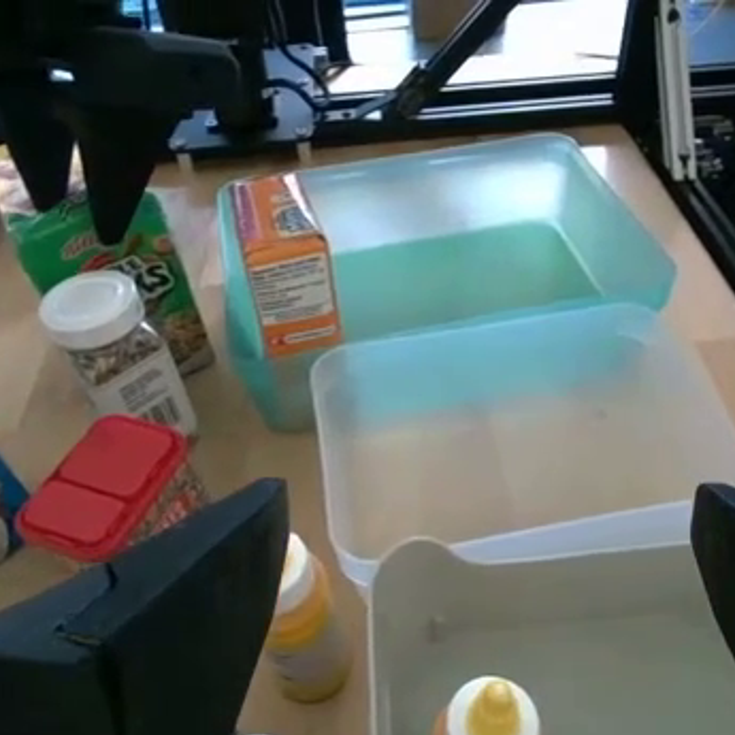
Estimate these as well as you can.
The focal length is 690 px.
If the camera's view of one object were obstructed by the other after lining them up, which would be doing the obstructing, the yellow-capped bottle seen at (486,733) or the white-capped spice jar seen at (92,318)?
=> the yellow-capped bottle
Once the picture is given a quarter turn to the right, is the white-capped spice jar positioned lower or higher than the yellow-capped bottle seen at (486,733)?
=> higher
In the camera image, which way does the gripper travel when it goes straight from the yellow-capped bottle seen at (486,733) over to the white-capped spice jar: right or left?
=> left
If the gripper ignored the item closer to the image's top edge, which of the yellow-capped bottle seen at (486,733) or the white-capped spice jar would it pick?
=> the yellow-capped bottle
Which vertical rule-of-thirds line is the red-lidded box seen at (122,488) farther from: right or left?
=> right
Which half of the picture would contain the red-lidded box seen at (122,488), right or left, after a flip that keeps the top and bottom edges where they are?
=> right
